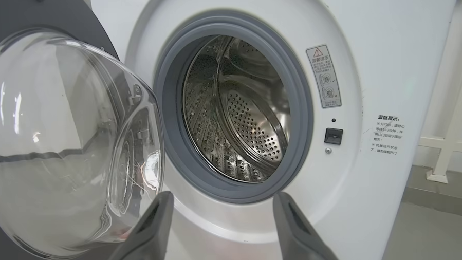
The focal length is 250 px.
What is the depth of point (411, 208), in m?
0.940
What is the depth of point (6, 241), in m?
0.222
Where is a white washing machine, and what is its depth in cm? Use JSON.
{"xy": [284, 61], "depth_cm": 35.3}
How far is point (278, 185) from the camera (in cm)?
42.8
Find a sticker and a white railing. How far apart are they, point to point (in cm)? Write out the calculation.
Sticker: at (316, 53), depth ≈ 32.7 cm
White railing: at (447, 143), depth ≈ 86.9 cm
Offset in the image plane ≈ 71.2 cm
Depth offset = 86.9 - 32.7 = 54.2 cm
Straight-line distance = √(offset in the image plane² + depth offset²) = √(71.2² + 54.2²) = 89.5 cm
